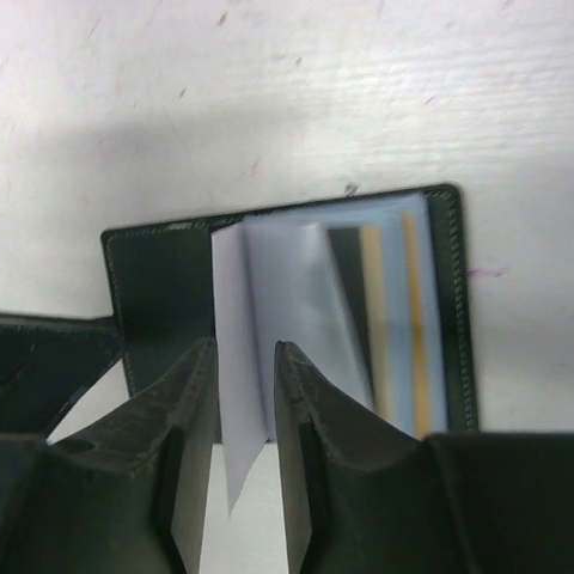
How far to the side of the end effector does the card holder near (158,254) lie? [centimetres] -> Just about 4.1cm left.
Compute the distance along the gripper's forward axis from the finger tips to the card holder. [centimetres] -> The card holder is 8.4cm ahead.
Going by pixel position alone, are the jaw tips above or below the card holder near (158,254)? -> In the picture, the jaw tips are below the card holder near (158,254).
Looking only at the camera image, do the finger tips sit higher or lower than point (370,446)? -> The finger tips are higher in the camera image.
